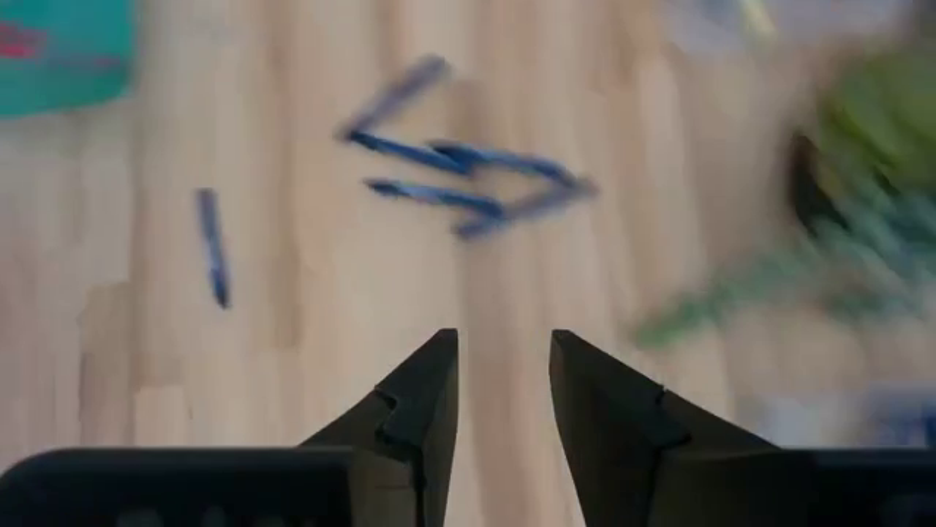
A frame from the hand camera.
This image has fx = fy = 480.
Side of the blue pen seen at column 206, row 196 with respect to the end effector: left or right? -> left
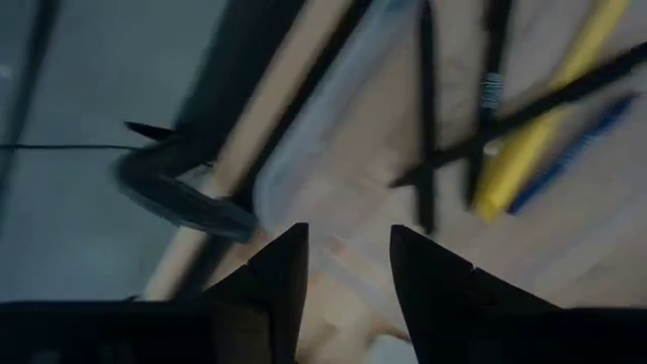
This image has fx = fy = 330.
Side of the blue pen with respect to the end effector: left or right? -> right
